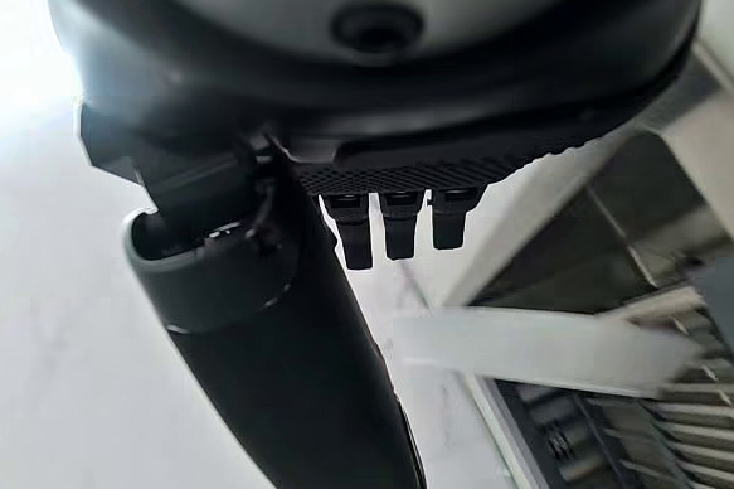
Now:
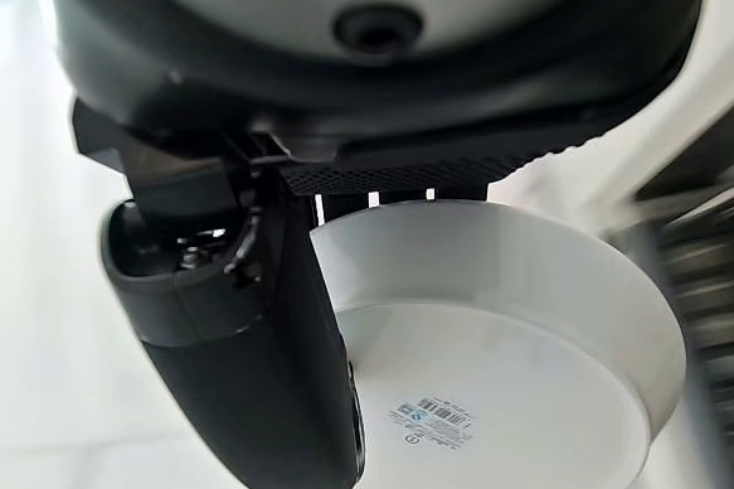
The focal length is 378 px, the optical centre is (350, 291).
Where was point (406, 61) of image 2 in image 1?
on the gripper
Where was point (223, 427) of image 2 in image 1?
on the gripper
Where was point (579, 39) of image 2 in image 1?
on the gripper
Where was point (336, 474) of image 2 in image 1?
on the gripper
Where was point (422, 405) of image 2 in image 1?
out of view
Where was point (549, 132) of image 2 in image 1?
on the gripper
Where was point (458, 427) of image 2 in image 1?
out of view
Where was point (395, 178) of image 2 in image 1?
on the gripper
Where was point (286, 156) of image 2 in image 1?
on the gripper
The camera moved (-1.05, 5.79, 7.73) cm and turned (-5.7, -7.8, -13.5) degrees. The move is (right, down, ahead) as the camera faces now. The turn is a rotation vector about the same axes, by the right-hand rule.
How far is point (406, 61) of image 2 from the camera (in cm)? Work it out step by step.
In image 1: it moves with the camera, so can't triangulate
Estimated depth ≈ 4.3 cm
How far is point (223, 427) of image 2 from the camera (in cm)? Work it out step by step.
In image 1: it moves with the camera, so can't triangulate
Estimated depth ≈ 7.0 cm
